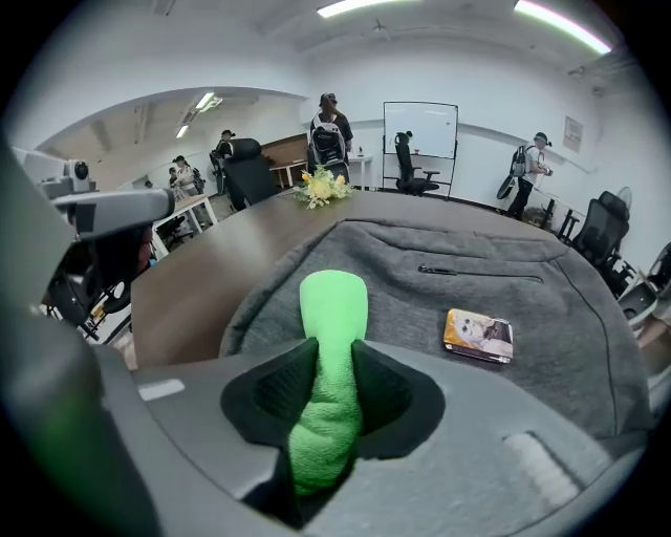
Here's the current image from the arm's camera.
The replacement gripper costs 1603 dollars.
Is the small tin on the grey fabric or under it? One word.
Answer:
On
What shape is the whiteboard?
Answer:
Rectangular
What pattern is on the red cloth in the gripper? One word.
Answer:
Green
Depth comparison between the backpack near [461, 294] and the cloth near [329, 367]: which is farther? Answer in a sentence.
Answer:
I think the backpack.
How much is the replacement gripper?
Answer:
The replacement gripper costs 1603 dollars.
Between the spot at pixel [195, 331] and the spot at pixel [359, 159], how much farther out is the latter? In cm, please. Tell me briefly.
Answer:
240.1 cm farther.
